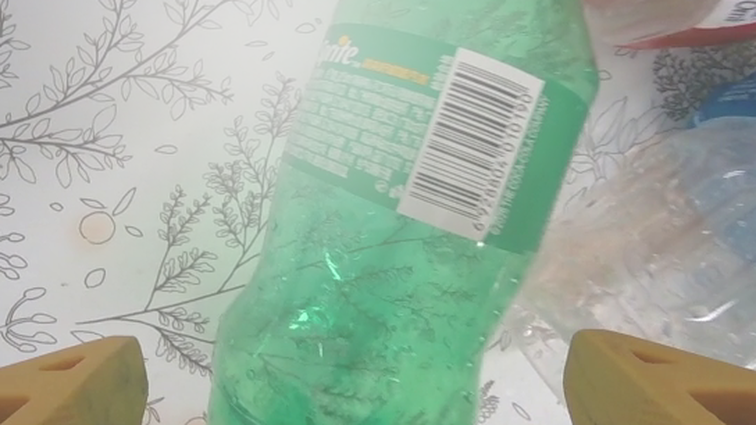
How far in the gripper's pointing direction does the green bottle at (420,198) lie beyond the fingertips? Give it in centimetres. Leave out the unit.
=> 1.5
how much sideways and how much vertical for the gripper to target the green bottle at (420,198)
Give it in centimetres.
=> 1.1 to the right / 2.3 up
